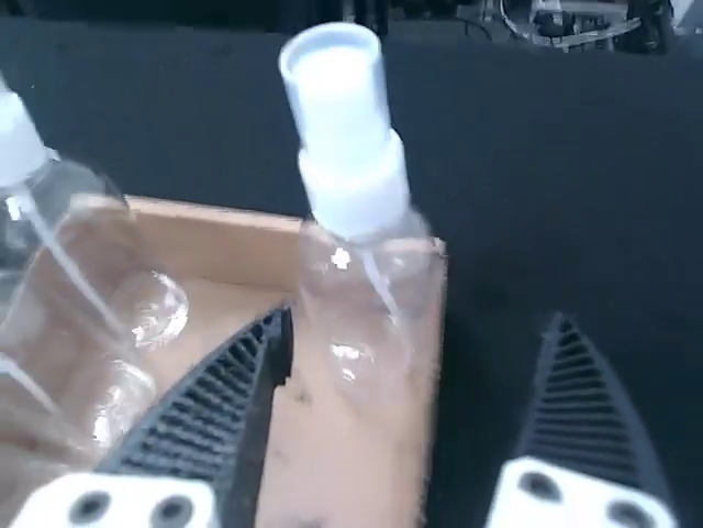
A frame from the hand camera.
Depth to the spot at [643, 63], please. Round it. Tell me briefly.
The spot at [643, 63] sits 0.30m from the camera.
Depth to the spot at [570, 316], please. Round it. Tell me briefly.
The spot at [570, 316] sits 0.22m from the camera.
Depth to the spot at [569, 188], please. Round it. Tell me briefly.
The spot at [569, 188] sits 0.26m from the camera.
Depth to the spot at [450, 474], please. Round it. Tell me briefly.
The spot at [450, 474] sits 0.19m from the camera.
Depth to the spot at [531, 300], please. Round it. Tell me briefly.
The spot at [531, 300] sits 0.23m from the camera.
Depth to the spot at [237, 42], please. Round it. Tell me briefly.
The spot at [237, 42] sits 0.34m from the camera.
